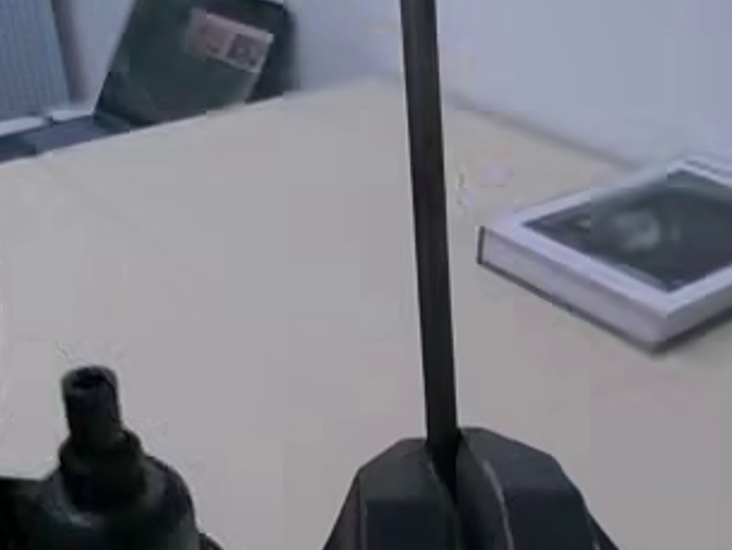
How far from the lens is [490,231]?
61.0cm

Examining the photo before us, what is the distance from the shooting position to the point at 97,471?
0.18 meters

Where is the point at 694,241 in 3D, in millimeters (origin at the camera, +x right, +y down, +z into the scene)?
(206, -20, 599)

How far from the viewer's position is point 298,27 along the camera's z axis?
1132 mm

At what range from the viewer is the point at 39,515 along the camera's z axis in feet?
0.60

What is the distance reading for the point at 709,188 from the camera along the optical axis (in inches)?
26.44

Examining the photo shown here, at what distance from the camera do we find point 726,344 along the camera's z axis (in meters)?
0.55

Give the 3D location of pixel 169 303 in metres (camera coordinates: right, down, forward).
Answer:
(-0.120, 0.019, 0.576)

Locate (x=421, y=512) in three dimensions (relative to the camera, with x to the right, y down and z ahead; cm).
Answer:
(0.5, 1.9, 7.6)

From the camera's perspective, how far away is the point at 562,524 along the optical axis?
7.3 centimetres

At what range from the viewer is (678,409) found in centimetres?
48.8

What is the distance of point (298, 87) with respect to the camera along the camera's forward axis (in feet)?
3.82

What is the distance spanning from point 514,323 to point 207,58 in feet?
2.68
